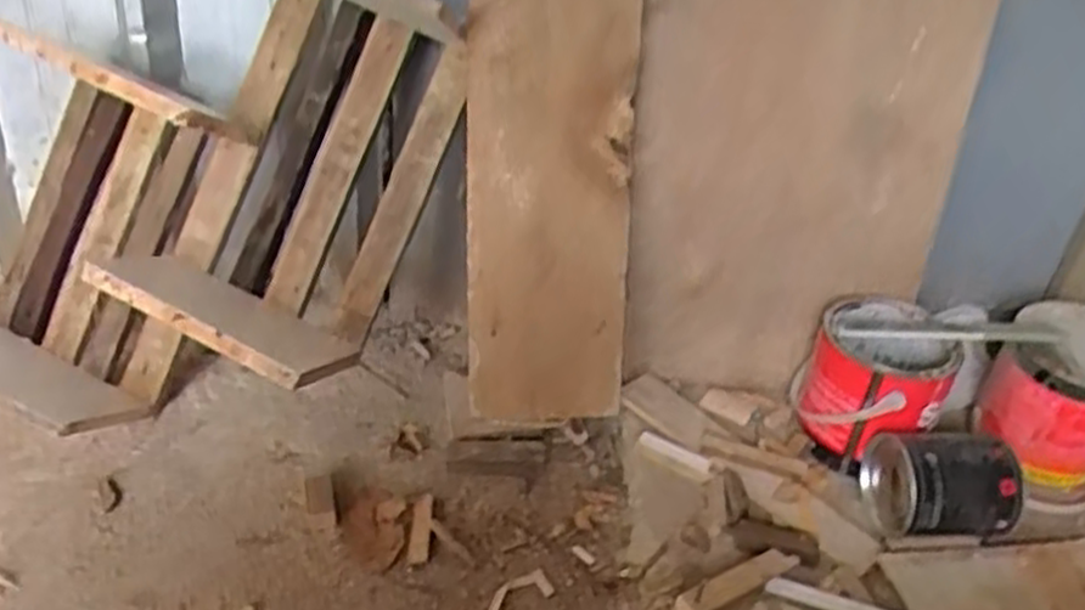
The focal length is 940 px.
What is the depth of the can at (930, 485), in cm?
100.2
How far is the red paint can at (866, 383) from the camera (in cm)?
109.9
